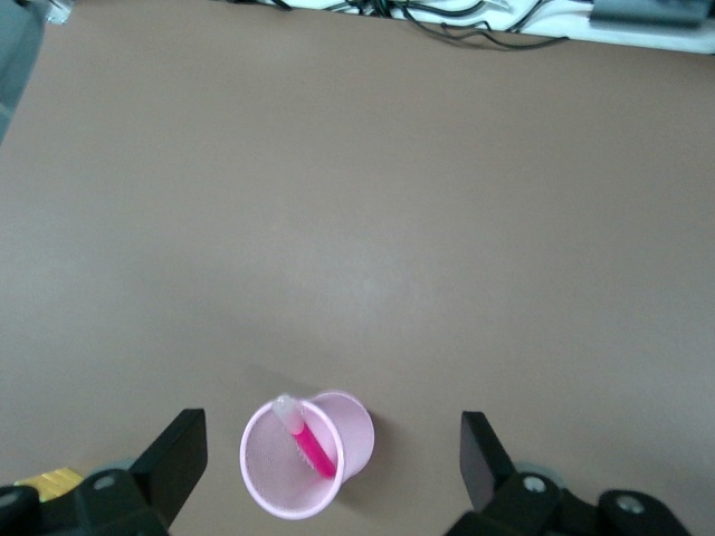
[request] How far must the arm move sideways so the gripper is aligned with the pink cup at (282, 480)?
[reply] left: 5.9 cm
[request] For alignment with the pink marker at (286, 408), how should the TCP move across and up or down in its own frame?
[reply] left: 4.7 cm, down: 5.6 cm
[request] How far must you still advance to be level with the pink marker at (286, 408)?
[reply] about 16.2 cm
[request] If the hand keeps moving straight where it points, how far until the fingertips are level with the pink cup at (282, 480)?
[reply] about 20.2 cm
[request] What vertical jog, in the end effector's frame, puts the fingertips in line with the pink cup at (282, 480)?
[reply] down: 13.8 cm
